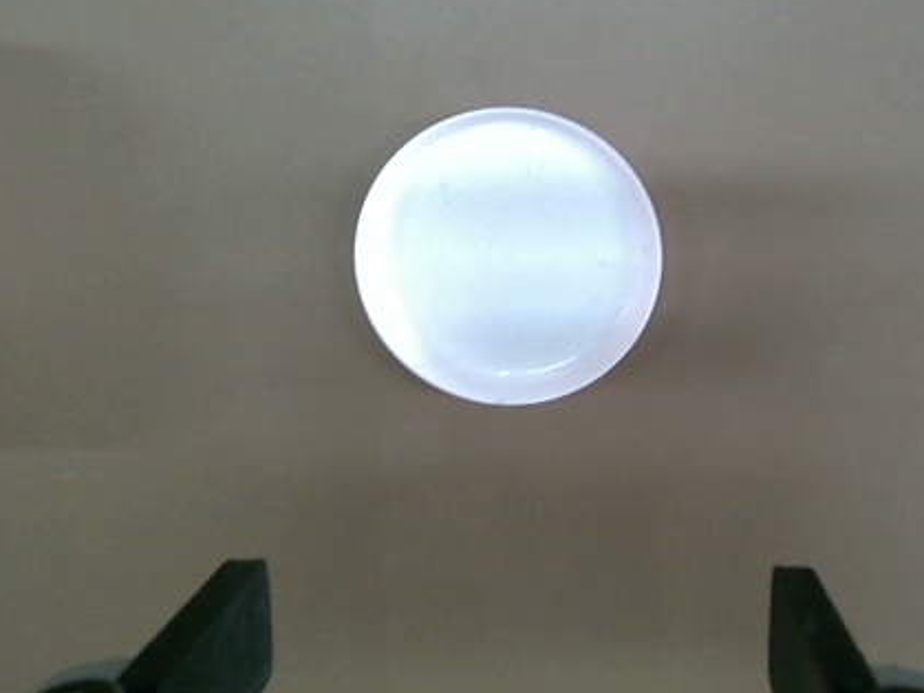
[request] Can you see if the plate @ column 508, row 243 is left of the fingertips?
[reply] yes
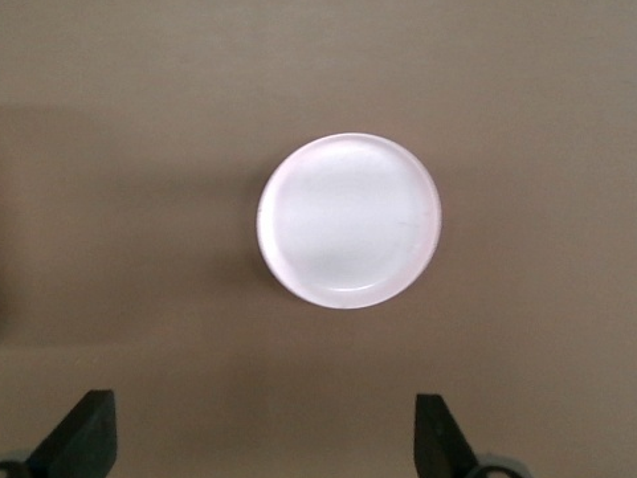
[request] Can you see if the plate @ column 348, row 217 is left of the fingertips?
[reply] no
